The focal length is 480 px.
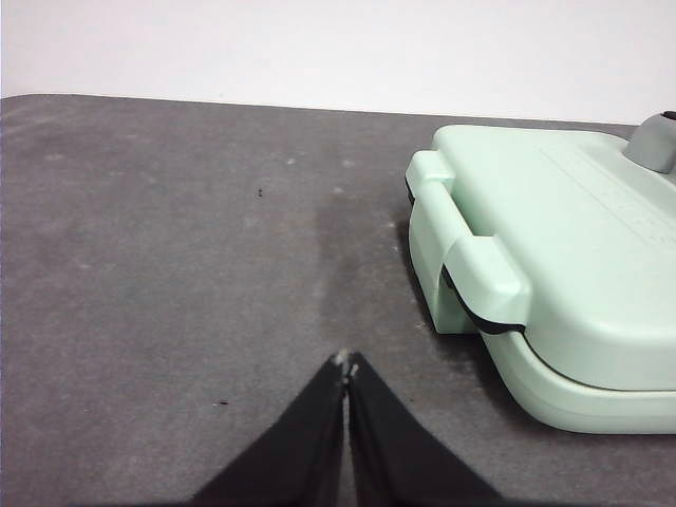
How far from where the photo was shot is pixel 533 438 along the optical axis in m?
0.244

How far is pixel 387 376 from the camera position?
27.1 cm

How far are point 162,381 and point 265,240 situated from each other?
151mm

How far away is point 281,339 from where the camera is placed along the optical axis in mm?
288

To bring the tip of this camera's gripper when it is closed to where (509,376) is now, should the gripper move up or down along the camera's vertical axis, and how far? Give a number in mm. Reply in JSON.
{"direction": "down", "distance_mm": 29}

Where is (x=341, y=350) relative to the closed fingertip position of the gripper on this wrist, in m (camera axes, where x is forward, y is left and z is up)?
(0.162, 0.003, -0.028)

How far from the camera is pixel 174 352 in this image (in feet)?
0.894

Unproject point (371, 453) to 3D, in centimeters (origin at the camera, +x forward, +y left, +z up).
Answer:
(8.1, -0.4, -3.4)

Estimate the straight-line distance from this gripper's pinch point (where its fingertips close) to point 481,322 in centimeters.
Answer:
12.2

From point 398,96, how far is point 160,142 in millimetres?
334

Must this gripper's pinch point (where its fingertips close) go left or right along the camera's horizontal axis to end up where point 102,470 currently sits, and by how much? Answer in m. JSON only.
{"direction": "left", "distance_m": 0.107}

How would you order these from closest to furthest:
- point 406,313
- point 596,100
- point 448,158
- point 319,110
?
point 406,313, point 448,158, point 319,110, point 596,100

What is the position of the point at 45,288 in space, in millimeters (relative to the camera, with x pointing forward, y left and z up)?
(308, 192, -22)

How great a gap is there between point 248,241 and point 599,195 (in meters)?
0.245

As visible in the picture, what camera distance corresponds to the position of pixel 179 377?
25.7 cm

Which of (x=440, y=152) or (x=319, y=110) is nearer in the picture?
(x=440, y=152)

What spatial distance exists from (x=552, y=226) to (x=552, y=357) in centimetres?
7.7

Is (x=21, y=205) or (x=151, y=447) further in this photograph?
(x=21, y=205)

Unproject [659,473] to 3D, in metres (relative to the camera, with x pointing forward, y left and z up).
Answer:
(0.233, -0.152, -0.107)

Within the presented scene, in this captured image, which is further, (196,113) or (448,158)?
(196,113)

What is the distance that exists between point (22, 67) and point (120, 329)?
1.681 feet

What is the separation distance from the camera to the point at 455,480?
0.069m

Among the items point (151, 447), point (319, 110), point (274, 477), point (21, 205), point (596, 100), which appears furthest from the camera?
point (596, 100)

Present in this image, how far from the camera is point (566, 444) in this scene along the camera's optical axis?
0.797 feet

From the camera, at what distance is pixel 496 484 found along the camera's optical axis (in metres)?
0.222

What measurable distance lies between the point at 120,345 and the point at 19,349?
5.3cm

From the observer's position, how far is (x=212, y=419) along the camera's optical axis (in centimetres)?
23.7
